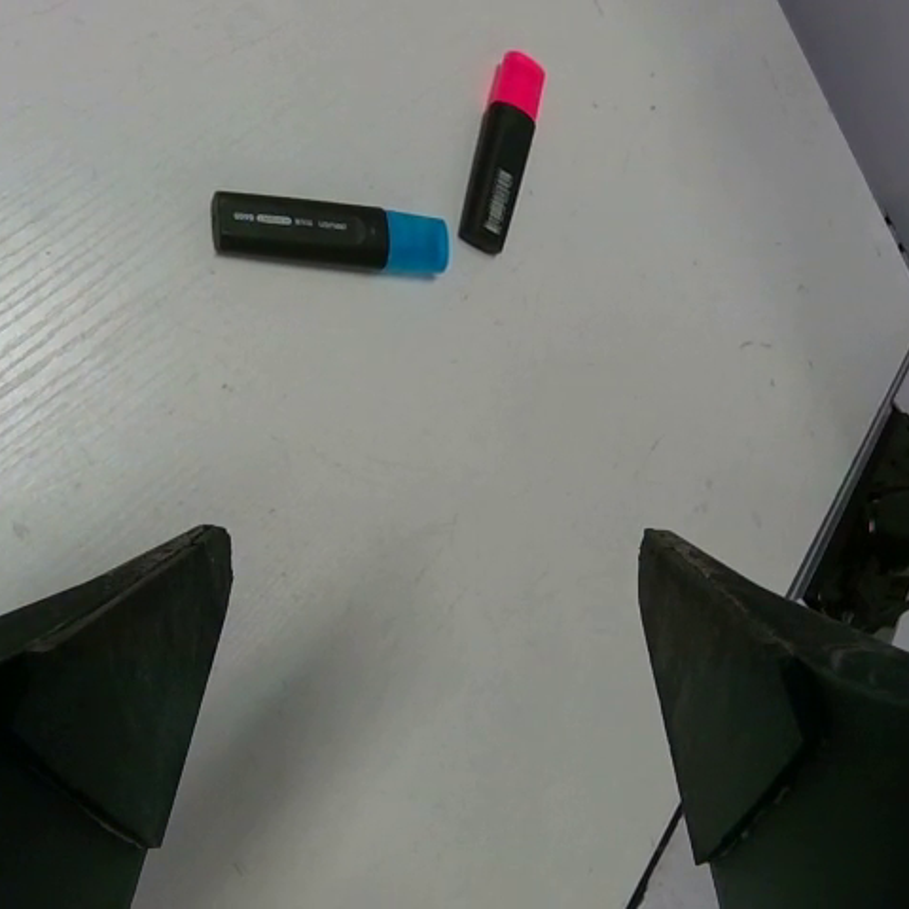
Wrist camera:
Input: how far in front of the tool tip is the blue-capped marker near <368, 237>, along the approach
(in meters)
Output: ~0.196 meters
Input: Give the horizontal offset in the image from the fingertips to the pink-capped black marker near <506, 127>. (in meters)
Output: right 0.028 meters
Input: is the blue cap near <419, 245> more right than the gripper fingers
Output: no
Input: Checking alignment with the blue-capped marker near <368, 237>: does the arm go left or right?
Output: left
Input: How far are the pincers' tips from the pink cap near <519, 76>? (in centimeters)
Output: ~31.5 centimeters
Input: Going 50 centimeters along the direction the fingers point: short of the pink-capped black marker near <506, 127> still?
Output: no
